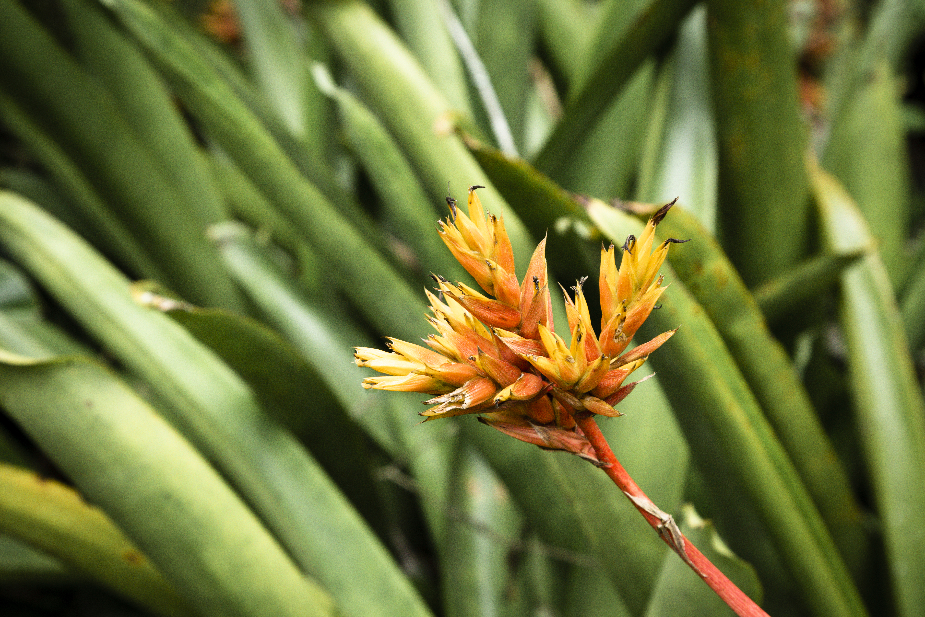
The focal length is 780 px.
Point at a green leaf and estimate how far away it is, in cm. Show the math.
Location: (770, 378)
Opposite edges: (675, 212), (867, 556)
Size in the image = sqrt((867 - 675)^2 + (556 - 212)^2) = 394 px
Actual size ≈ 18.0 cm
Distance = focal length * actual size / size in the image = 780 * 18.0 / 394 = 35.6 cm
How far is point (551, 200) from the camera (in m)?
0.326
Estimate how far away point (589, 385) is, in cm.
15.9
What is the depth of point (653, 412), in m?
0.368
